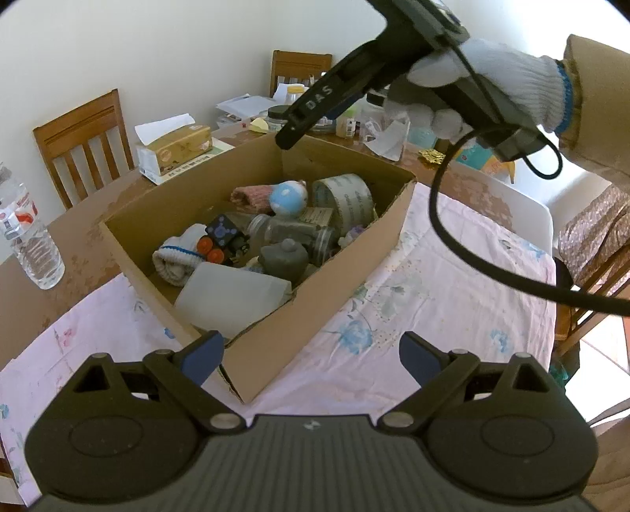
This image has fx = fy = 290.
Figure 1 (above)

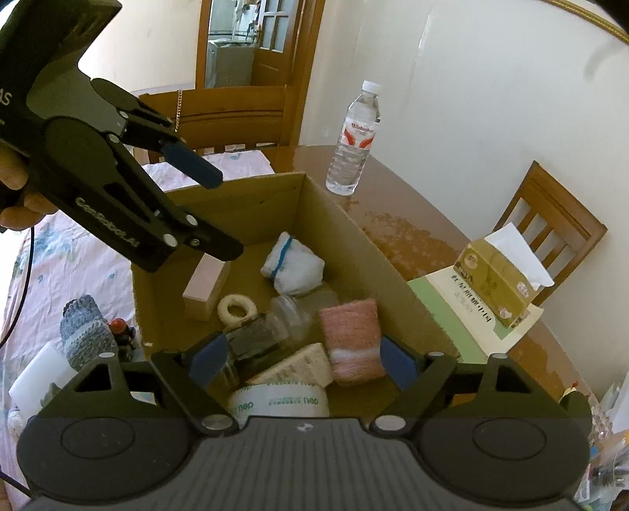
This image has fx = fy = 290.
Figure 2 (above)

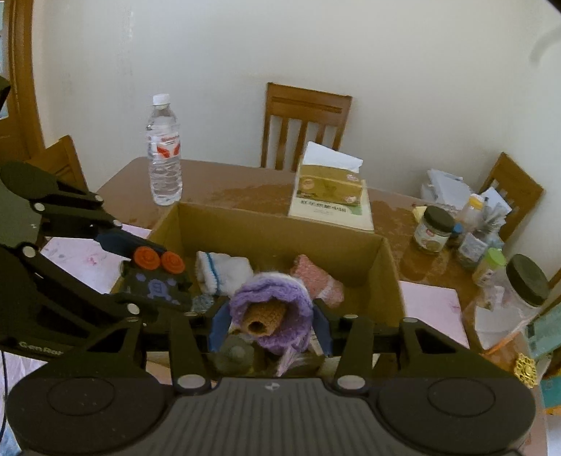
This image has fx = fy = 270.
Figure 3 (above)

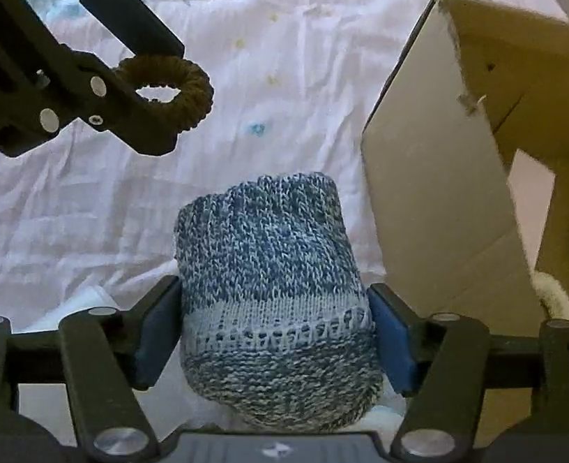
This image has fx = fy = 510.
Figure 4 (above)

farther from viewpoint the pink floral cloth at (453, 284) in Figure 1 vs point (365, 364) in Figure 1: The pink floral cloth at (453, 284) in Figure 1
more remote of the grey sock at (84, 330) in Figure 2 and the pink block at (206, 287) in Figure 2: The pink block
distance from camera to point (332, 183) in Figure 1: 13 inches
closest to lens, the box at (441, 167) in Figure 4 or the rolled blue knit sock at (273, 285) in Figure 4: The rolled blue knit sock
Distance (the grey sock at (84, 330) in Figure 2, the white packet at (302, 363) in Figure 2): 8 inches
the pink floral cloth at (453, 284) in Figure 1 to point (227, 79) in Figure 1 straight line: 57 inches
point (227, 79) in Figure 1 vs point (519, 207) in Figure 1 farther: Point (227, 79) in Figure 1
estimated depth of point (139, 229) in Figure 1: 11 inches
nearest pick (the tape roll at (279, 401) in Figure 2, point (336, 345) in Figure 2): The tape roll at (279, 401) in Figure 2
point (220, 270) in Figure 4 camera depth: 5 inches
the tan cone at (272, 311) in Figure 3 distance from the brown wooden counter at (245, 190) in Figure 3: 19 inches
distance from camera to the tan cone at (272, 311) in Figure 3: 5 inches
